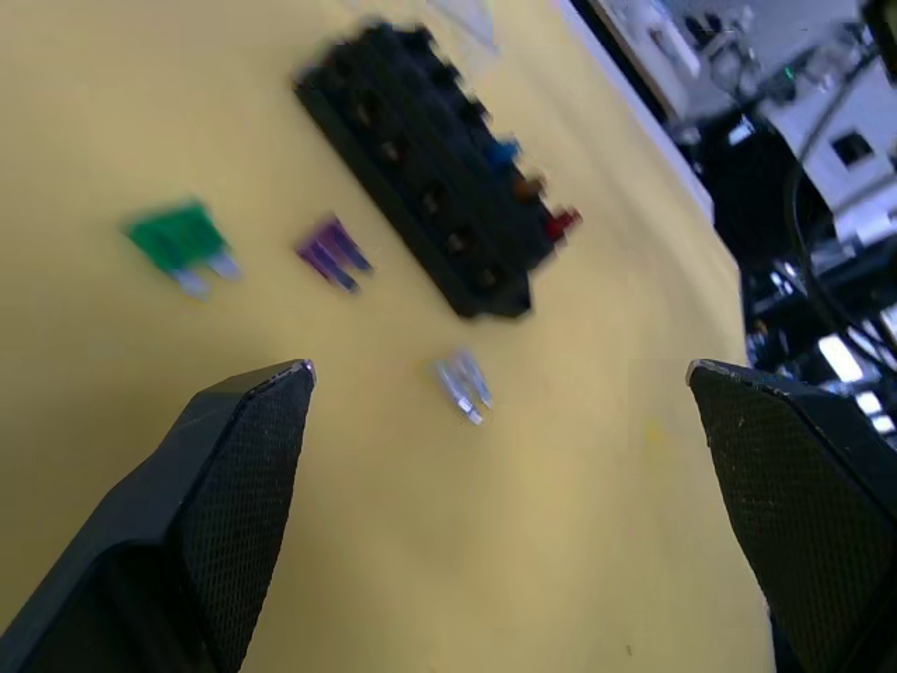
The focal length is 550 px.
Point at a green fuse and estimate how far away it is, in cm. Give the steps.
Pixel: (178, 241)
Endpoints: (162, 209), (204, 292)
Span in pixels = √((204 - 162)² + (292 - 209)²) = 93 px
Real span ≈ 2.0 cm
Distance = focal length · real span / span in pixels = 550 · 2.0 / 93 = 11.8 cm
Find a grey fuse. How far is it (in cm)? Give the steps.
Pixel: (466, 384)
Endpoints: (451, 358), (481, 413)
Span in pixels = √((481 - 451)² + (413 - 358)²) = 63 px
Real span ≈ 1.9 cm
Distance = focal length · real span / span in pixels = 550 · 1.9 / 63 = 16.6 cm
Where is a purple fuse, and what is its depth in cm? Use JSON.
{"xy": [334, 250], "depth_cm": 15.2}
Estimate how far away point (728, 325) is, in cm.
38.4
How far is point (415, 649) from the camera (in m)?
0.107
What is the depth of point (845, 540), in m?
0.062
